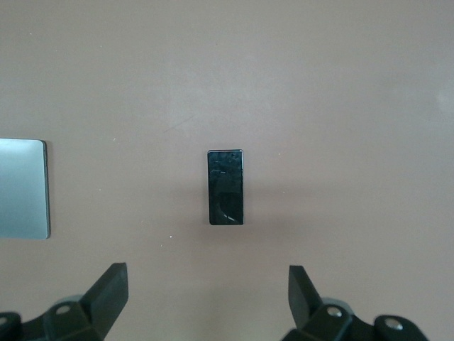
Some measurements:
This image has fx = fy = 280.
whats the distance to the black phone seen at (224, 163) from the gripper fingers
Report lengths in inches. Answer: approx 16.0 in
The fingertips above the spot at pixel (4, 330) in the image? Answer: yes
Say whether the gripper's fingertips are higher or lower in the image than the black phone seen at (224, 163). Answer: lower
